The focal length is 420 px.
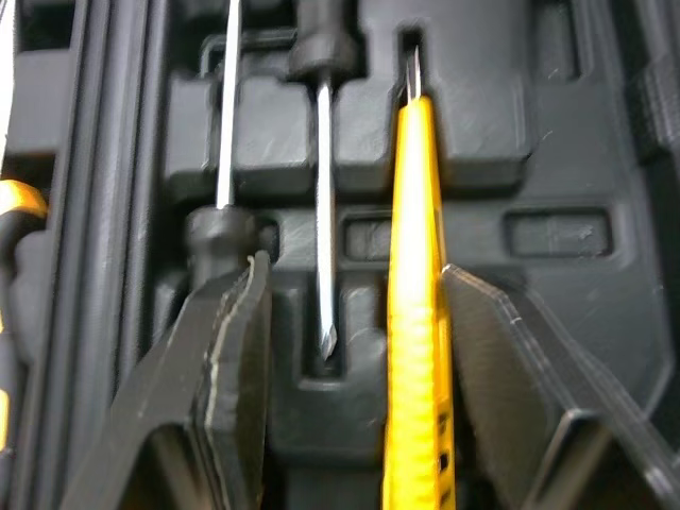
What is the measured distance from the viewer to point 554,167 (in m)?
0.111

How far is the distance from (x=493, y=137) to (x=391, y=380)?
6.3 cm

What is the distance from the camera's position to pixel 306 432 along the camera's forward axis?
0.096 meters

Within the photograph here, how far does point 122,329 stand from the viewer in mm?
100

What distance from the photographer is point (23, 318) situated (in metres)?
0.105

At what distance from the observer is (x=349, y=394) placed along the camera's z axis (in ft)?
0.313

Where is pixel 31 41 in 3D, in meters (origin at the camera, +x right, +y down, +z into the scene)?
(-0.093, -0.064, 0.124)

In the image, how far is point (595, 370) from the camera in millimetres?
63

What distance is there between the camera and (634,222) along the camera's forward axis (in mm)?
106

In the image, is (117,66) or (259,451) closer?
(259,451)

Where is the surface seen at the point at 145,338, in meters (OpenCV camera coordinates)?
(-0.047, 0.020, 0.101)

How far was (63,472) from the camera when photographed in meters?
0.096

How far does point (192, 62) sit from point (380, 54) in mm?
57

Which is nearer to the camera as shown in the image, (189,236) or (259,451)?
(259,451)

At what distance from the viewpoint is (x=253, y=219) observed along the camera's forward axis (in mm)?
111

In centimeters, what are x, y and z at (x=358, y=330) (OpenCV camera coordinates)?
(0.4, 1.8, 9.9)

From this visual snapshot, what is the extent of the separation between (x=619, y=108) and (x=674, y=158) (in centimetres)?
2.1

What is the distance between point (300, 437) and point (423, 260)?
0.054 meters

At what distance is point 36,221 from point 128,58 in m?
0.051

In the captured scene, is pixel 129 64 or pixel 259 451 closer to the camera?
pixel 259 451

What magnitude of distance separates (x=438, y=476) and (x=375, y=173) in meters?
0.073
